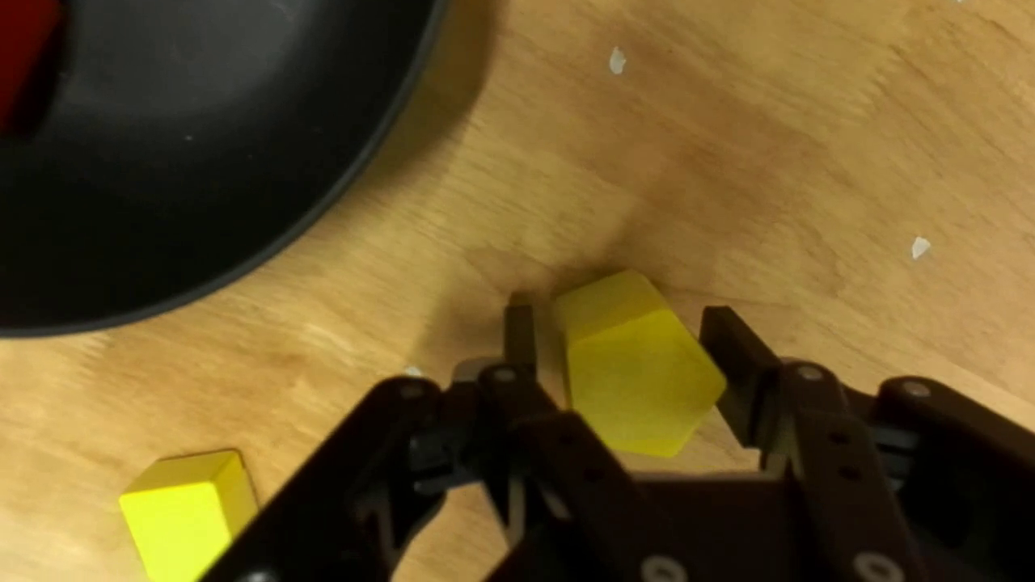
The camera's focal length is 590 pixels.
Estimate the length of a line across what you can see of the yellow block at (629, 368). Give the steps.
True span ~ 5.2 cm
Edges: (567, 291), (688, 440)
Apparent span = sqrt((688 - 567)**2 + (440 - 291)**2) = 192 px
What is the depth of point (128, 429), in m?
0.185
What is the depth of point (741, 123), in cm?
16.4
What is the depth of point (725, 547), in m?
0.082
